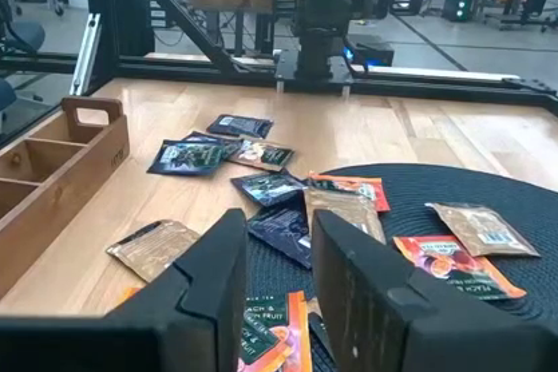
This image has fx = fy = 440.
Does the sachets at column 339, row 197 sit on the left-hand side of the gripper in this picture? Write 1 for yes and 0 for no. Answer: 0
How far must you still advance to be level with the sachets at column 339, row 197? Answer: 0.267 metres in the pointing direction.
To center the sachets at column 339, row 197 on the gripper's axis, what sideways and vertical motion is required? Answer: You'd move 0.089 metres to the right and 0.113 metres down.
